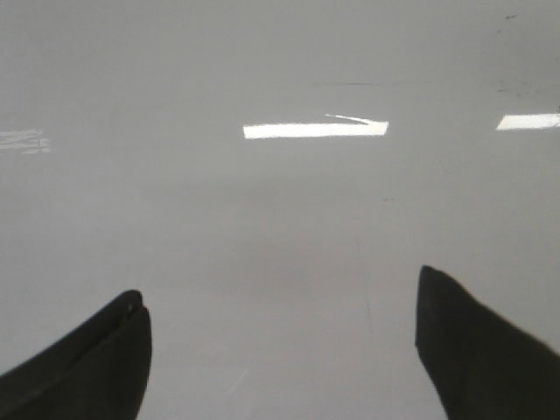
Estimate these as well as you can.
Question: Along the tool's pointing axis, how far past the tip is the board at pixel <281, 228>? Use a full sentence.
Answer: Depth-wise, along the approach, the board at pixel <281, 228> lies in front of the fingers by 24.3 cm.

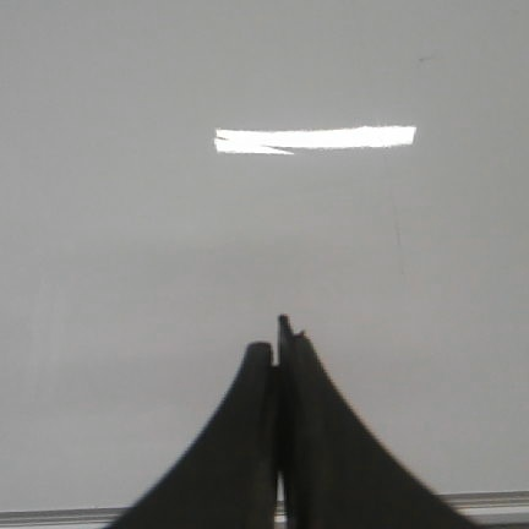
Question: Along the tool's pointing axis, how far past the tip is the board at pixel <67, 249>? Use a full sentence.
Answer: Depth-wise, along the approach, the board at pixel <67, 249> lies in front of the fingers by 21.5 cm.

